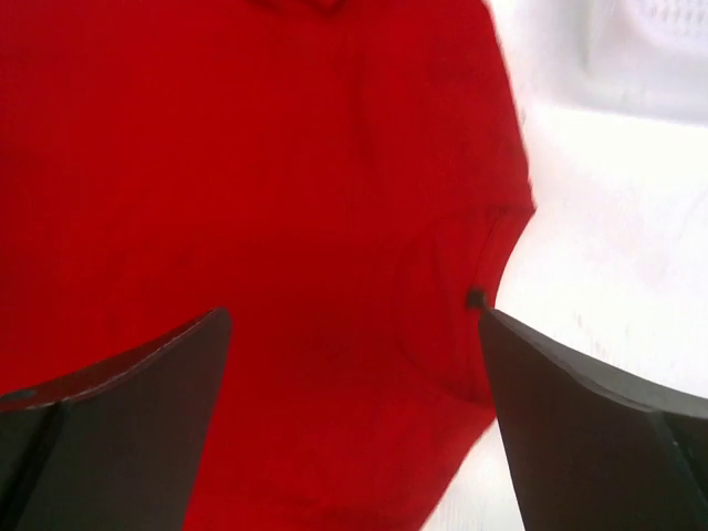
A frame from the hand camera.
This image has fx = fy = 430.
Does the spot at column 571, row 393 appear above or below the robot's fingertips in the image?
below

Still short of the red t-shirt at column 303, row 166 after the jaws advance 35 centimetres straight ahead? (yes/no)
no

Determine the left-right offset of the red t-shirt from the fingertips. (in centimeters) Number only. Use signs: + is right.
-3.9

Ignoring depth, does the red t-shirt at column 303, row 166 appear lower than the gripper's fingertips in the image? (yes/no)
no

